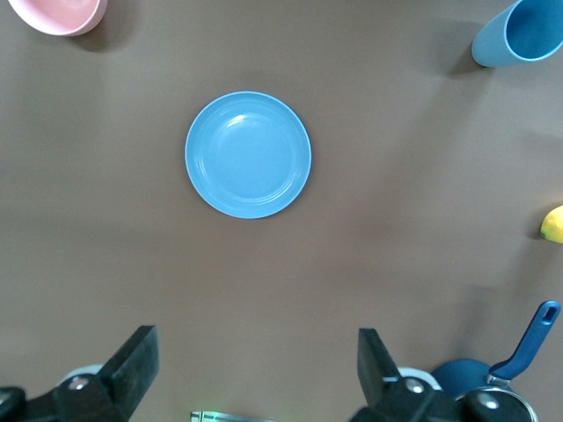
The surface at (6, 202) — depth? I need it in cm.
The depth is 58.6 cm.

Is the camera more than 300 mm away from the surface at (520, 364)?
Yes.

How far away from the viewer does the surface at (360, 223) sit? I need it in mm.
Looks like 578 mm.

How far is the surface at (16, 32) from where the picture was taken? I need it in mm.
Looks like 521 mm.

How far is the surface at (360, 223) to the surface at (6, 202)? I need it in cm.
Straight line: 61.2 cm.

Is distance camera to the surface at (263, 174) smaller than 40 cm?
No.

